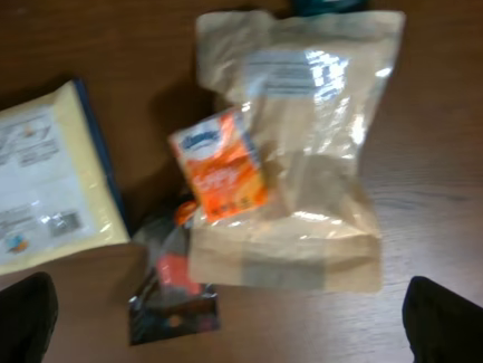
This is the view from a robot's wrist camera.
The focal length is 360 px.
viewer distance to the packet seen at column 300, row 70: 25.8 centimeters
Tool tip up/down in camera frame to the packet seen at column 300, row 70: up
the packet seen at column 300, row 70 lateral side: right
